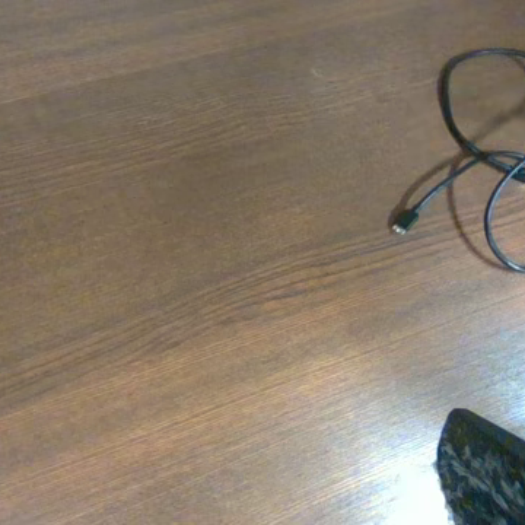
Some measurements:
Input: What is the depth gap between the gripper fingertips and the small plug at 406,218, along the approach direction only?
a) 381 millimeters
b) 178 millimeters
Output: a
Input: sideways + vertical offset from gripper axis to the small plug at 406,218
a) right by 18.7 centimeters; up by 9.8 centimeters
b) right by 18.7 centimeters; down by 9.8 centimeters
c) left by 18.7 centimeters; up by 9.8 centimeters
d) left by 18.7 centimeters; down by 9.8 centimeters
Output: b
